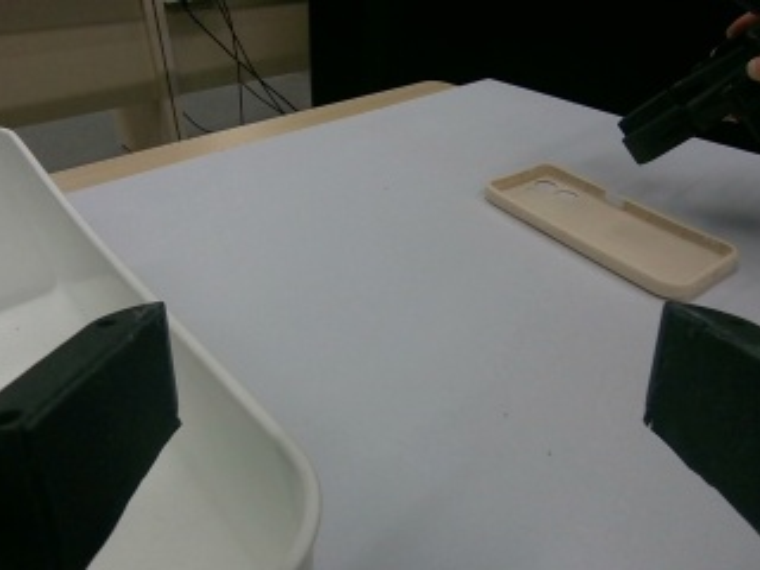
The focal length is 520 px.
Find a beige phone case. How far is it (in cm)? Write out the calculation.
Pixel: (659, 252)
Opposite edges: (494, 180), (717, 280)
Apparent size = sqrt((717 - 494)**2 + (280 - 180)**2) = 244 px
Actual size ~ 17.2 cm
Depth = focal length * actual size / apparent size = 520 * 17.2 / 244 = 36.7 cm
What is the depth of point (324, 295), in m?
0.30
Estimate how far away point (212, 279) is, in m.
0.31
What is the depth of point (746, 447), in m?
0.07
